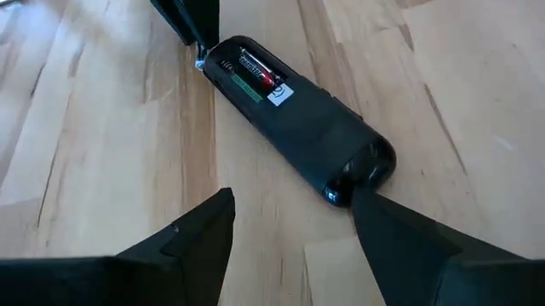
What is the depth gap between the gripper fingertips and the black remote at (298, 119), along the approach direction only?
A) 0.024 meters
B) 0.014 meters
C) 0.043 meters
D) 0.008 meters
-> C
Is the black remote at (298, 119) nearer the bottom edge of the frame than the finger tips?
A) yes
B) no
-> B
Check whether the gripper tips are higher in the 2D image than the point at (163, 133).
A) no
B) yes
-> A
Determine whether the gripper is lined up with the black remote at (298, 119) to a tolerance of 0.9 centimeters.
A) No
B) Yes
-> A
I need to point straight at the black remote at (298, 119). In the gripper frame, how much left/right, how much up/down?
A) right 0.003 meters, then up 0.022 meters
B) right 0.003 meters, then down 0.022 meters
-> A
